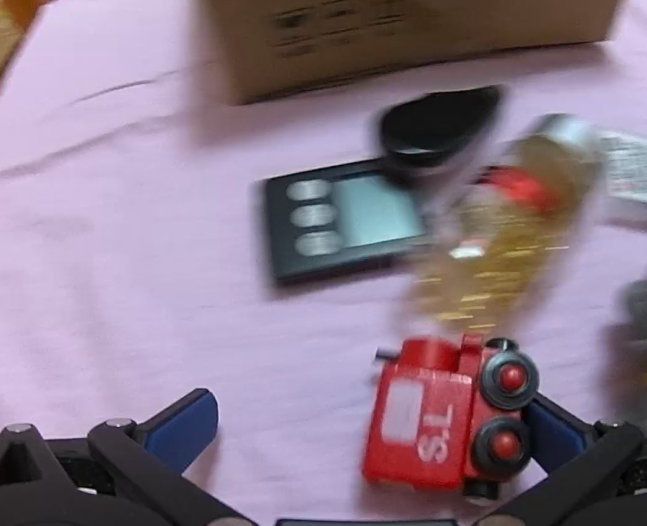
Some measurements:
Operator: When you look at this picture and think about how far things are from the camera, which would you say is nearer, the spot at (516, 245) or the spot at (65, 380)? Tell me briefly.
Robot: The nearer one is the spot at (516, 245).
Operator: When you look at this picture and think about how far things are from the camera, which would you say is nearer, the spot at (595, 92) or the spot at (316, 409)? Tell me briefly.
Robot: The nearer one is the spot at (316, 409).
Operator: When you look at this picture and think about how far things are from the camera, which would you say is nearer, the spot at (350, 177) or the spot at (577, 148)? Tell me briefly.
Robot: The nearer one is the spot at (577, 148).
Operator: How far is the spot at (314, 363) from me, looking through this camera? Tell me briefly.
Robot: Depth: 16.5 cm.
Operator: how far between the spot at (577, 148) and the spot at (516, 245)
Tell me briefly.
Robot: Around 5.1 cm.
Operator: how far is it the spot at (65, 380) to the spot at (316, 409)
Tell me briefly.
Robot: Roughly 11.0 cm.
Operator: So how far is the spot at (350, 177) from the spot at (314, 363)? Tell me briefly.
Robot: roughly 8.1 cm
